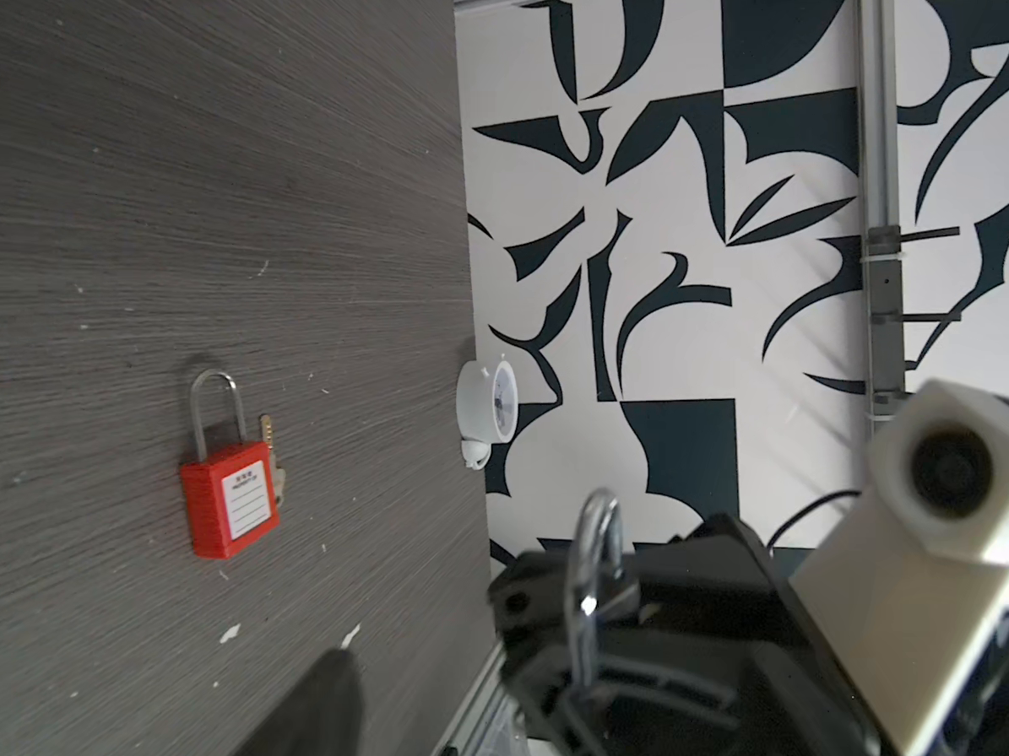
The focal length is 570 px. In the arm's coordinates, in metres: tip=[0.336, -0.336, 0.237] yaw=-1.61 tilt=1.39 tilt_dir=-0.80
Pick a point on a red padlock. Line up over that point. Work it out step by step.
Red padlock: pixel (229, 481)
Spot straight below the gripper: (539, 686)
Gap right in the picture ≈ 0.135 m (as if seen from straight overhead; perspective puts the point's pixel left of the landing spot)
Gap up in the picture ≈ 0.055 m
Picture right, in the arm's axes = (cos(yaw), sin(yaw)) = (cos(-1.61), sin(-1.61)) = (-0.039, -0.999)
Picture up, in the arm's axes = (-sin(yaw), cos(yaw)) = (0.999, -0.039)
Move = gap right × picture right + gap up × picture up = 0.135 × (-0.039, -0.999) + 0.055 × (0.999, -0.039) = (0.050, -0.137) m
Goal = tip + move = (0.336, -0.336) + (0.050, -0.137) = (0.386, -0.473) m
Distance to move = √(0.050² + (-0.137)²) = 0.146 m
Already lined up (within 0.02 m)? 0.146 ≥ 0.02, so no
